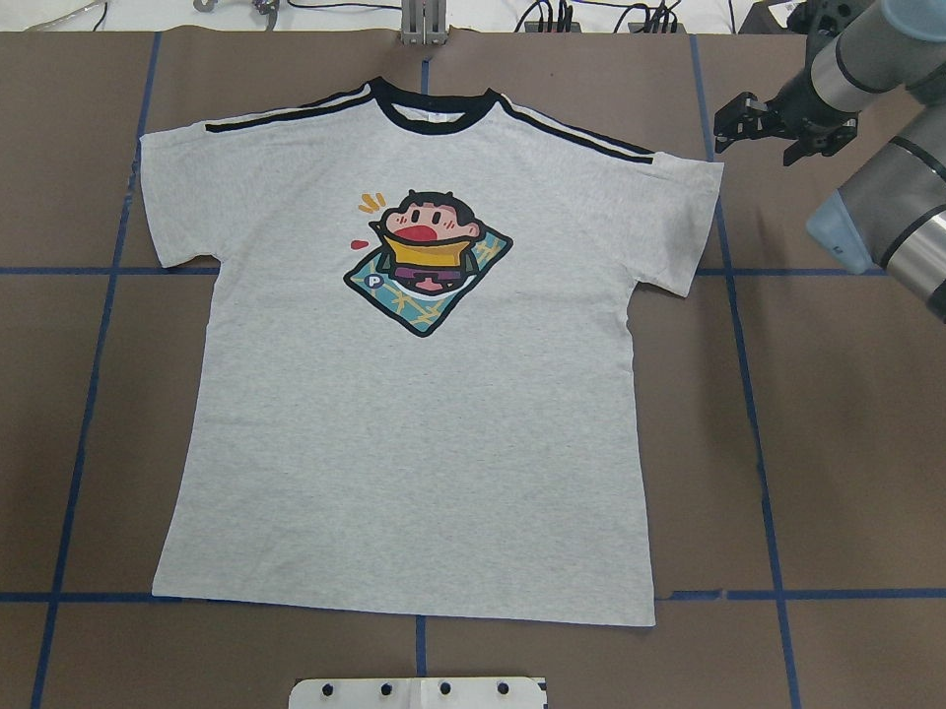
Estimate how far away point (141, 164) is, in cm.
94.4
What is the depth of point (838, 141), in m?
0.80
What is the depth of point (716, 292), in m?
0.90
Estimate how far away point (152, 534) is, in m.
0.78
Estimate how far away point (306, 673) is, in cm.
72.9
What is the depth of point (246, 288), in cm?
88.5
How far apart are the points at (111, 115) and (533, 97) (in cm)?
60.4
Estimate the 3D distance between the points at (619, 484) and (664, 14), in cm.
80.8
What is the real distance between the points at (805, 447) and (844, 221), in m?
0.30
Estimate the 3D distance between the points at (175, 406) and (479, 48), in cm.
67.4
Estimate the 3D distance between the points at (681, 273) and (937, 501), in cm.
39.4
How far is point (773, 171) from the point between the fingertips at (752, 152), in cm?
10.8
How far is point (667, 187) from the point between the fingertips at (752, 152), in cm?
11.3
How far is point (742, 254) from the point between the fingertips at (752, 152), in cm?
13.0
